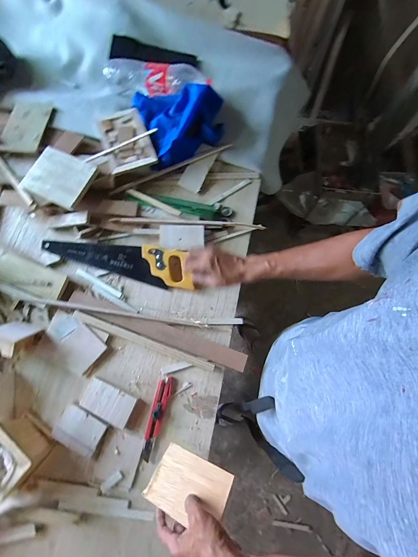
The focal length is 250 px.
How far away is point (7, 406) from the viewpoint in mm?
556

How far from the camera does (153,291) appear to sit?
0.642 meters

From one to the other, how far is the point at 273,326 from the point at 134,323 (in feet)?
3.330

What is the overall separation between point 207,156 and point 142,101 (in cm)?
25.1

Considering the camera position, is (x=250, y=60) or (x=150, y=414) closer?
(x=150, y=414)

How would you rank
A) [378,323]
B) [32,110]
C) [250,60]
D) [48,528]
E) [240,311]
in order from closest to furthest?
[378,323] < [48,528] < [32,110] < [250,60] < [240,311]

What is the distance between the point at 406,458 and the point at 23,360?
2.353 feet

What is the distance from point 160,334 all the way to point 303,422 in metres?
0.365

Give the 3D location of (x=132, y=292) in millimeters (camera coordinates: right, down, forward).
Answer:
(-197, 35, 646)

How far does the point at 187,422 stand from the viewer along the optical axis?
566 mm

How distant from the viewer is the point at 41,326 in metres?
0.623

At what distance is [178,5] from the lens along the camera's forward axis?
1.007 m

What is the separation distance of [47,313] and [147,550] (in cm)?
55.0

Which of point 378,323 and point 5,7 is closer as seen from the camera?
point 378,323

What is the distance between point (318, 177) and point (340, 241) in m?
1.187

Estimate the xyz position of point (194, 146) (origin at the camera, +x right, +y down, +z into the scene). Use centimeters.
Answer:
(-4.2, -38.5, 72.9)

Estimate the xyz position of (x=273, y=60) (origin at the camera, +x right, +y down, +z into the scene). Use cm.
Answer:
(23.2, -78.4, 89.9)

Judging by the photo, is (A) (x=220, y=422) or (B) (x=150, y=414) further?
(A) (x=220, y=422)

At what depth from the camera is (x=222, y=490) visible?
1.392ft

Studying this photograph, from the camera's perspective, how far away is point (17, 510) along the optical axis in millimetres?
516

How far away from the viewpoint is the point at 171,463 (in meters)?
0.481

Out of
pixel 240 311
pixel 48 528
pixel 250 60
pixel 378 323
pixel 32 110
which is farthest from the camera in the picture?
pixel 240 311

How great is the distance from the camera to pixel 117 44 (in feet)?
2.613
